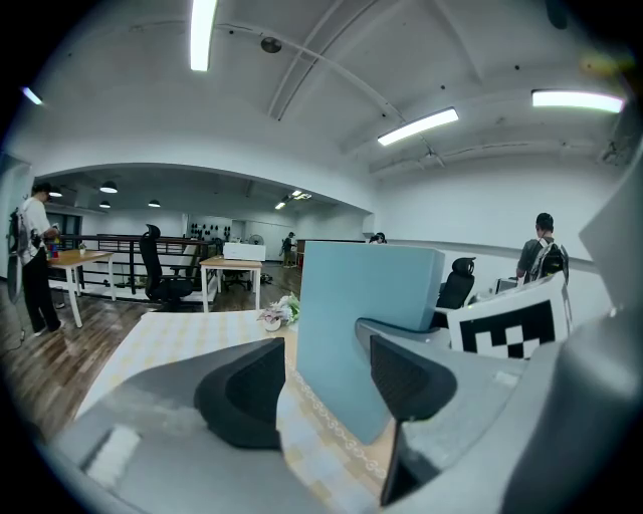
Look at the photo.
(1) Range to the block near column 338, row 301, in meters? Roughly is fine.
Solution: 0.21m
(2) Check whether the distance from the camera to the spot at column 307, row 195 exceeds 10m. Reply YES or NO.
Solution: NO
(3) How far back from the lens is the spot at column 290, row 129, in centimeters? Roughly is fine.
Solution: 226cm
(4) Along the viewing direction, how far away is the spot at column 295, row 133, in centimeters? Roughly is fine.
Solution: 233cm
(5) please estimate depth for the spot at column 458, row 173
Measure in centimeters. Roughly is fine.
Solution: 207cm
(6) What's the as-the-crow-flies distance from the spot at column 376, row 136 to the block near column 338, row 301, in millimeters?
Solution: 3210mm
